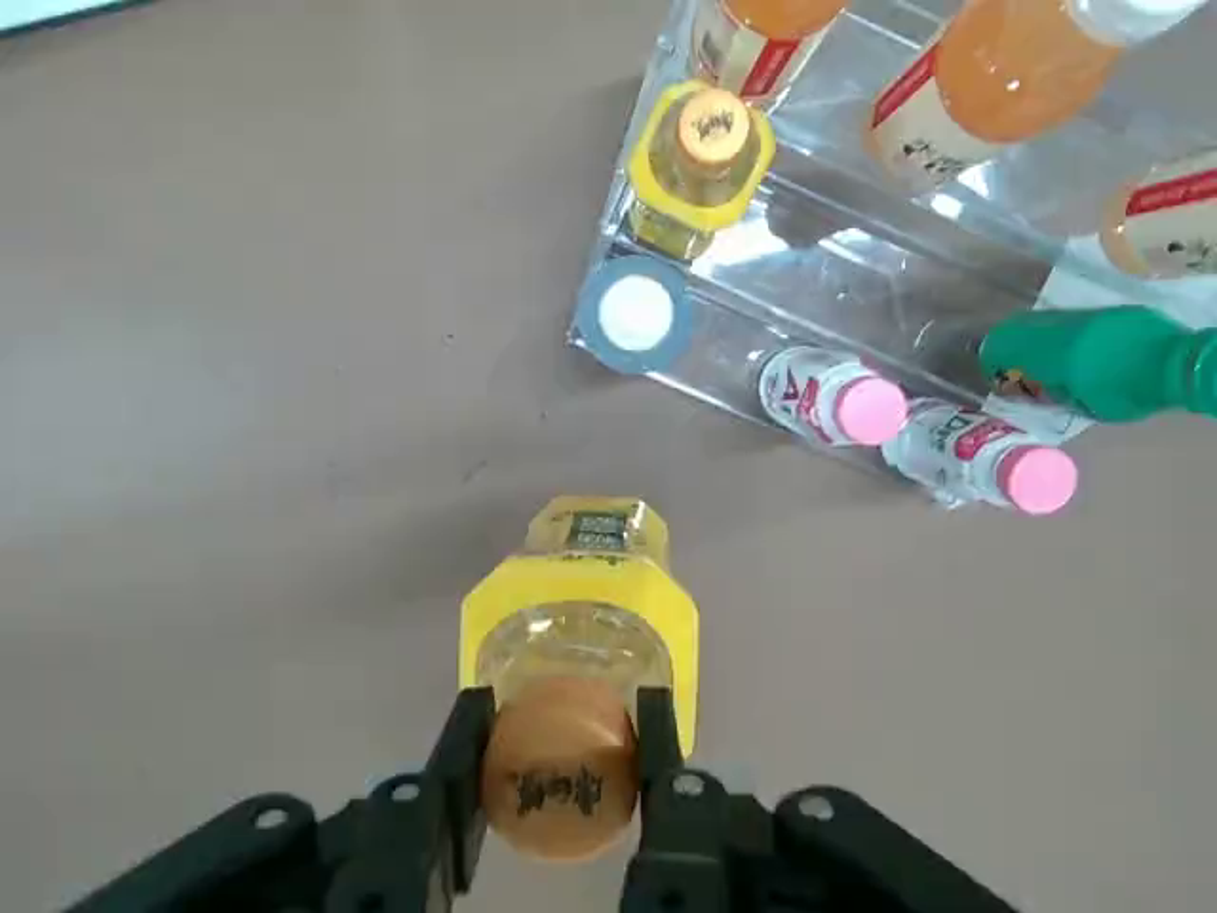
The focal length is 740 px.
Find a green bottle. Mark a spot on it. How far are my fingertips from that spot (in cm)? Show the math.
Where the fingertips would meet: at (570, 717), depth ≈ 15.6 cm
Green bottle: at (1109, 362), depth ≈ 39.2 cm
Forward = object depth - fingertip depth = 39.2 - 15.6 = 23.6 cm
Right of the fingertips ≈ 27.6 cm
Down from the fingertips ≈ -10.7 cm
Distance = sqrt(forward^2 + right^2 + down^2) = sqrt(23.6^2 + 27.6^2 + (-10.7)^2) = 37.9 cm
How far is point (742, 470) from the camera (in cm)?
63.1
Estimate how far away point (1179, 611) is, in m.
0.642
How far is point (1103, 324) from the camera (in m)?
0.397
